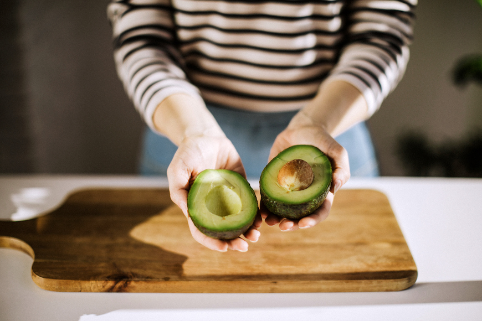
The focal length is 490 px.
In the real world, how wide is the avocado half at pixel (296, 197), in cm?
Roughly 7.3 cm.
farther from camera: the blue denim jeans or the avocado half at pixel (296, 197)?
That's the blue denim jeans.
